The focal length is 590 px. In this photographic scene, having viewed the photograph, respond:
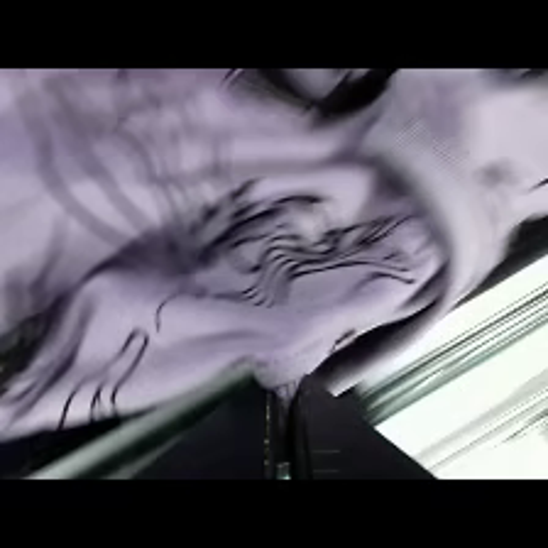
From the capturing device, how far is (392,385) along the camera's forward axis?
38.0 cm

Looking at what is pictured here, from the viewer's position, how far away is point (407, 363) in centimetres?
37.6

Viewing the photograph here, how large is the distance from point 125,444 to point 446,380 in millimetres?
210

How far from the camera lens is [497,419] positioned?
1.327 feet

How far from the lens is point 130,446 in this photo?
0.363 metres

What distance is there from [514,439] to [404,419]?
0.305ft

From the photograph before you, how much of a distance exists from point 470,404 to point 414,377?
4.8 centimetres

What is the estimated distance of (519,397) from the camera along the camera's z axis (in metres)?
0.403

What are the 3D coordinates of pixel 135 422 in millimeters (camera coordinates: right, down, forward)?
(-74, 84, 358)

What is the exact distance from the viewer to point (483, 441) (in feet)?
1.340

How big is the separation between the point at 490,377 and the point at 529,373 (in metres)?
0.031

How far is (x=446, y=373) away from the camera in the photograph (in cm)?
38.5

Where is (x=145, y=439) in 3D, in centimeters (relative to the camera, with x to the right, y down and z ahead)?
(-6.9, 9.6, 36.3)

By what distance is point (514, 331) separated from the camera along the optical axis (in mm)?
383

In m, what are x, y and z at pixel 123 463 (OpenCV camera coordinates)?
(-0.083, 0.111, 0.365)

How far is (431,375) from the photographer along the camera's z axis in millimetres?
384

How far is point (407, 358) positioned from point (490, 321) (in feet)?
0.193
